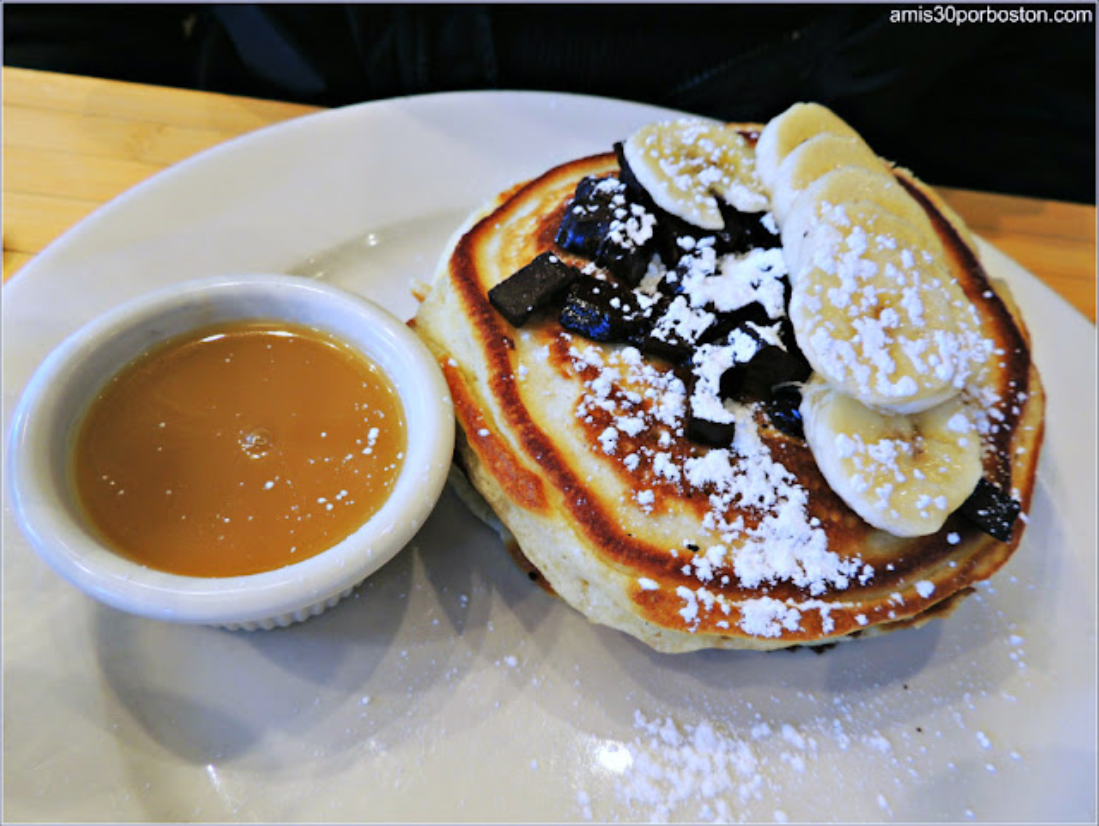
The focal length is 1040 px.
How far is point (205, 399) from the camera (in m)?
0.207
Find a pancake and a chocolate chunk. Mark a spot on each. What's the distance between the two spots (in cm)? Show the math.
Pancake: pixel (680, 490), depth ≈ 20.2 cm
Chocolate chunk: pixel (533, 287), depth ≈ 21.5 cm
Gap across the image ≈ 5.0 cm
Depth gap = 21.5 − 20.2 = 1.3 cm
Straight-line distance = √(gap across the image² + depth gap²) = √(5.0² + 1.3²) = 5.2 cm
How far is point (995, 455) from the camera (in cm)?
21.7
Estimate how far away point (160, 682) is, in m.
0.205
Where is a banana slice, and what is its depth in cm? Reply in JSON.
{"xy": [883, 313], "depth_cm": 20.7}
